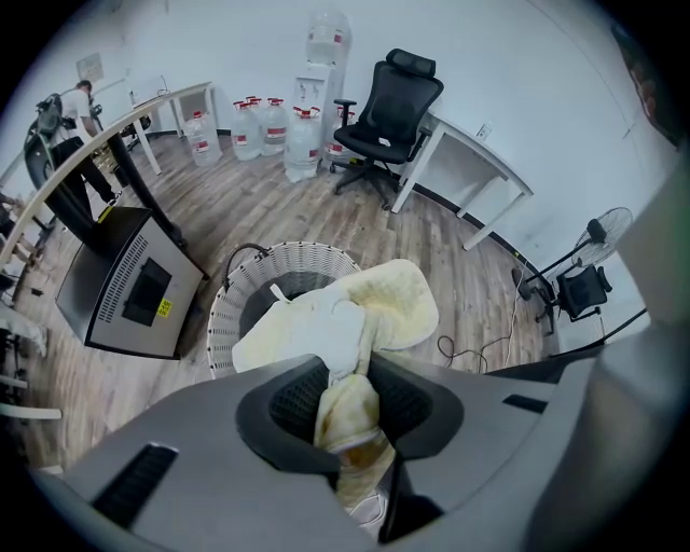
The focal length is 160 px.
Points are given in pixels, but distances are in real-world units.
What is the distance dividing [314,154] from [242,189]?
28.54 inches

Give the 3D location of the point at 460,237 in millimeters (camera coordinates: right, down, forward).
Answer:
(1200, -344, 1487)

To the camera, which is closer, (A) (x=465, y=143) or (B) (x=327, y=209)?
(A) (x=465, y=143)

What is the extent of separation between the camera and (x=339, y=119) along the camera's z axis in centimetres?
120.1

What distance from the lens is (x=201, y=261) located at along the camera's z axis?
873 millimetres

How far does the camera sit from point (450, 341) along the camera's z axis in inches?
36.52

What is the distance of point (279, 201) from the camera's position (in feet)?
4.074

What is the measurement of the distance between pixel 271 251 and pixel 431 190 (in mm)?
1890

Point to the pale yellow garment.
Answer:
(323, 323)

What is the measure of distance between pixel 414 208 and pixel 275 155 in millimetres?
1687

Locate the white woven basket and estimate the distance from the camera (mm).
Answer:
(228, 315), 422 mm

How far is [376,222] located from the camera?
1.321 metres

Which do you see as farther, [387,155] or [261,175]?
[261,175]

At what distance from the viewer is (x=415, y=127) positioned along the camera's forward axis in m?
1.074

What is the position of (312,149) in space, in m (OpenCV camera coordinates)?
(-0.298, -1.053, 1.205)

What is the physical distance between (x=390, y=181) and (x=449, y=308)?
1343 millimetres

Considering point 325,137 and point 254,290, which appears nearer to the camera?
point 254,290

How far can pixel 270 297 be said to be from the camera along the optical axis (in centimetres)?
62.1

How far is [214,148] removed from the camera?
125.5cm
